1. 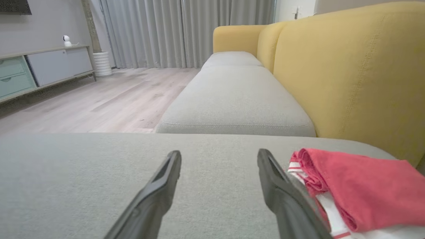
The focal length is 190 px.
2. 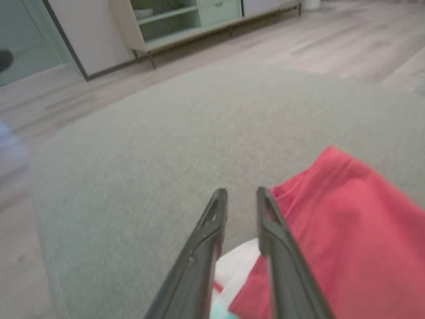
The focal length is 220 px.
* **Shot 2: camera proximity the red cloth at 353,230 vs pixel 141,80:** The red cloth at 353,230.
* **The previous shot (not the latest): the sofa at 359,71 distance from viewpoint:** 486 millimeters.
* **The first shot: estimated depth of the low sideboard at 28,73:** 1894 millimeters.
